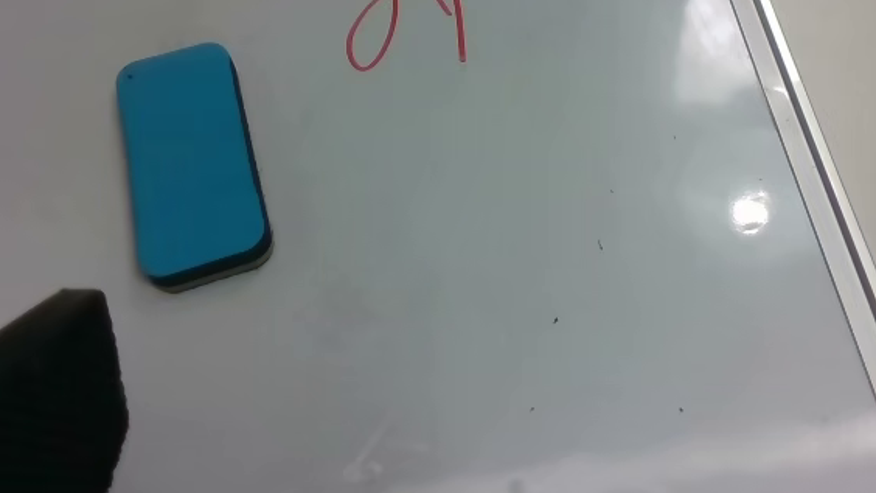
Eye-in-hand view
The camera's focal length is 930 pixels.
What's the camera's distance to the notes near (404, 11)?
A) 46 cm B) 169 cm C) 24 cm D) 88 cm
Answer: A
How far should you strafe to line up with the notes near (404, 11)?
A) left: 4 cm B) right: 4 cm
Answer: A
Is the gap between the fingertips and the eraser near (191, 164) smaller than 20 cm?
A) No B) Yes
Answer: A
